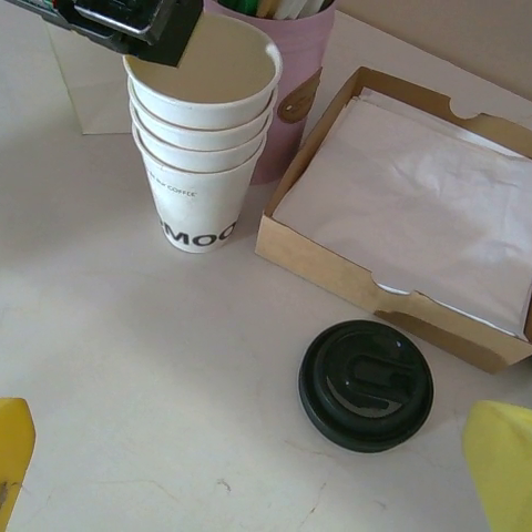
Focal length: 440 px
Prompt: Could you tell me how far to the left or right the cardboard box seen at (x=422, y=222) is from the fingers? (in cm)
Response: 14.6 to the right

Prompt: How far apart are the fingertips and the black lid seen at (x=367, y=384)? (in cm) Digits only.
Response: 21.2

Prompt: how far forward along the gripper's pointing direction is the cardboard box seen at (x=422, y=222) relative to the finger tips
(in cm) Digits only.
Response: 27.3

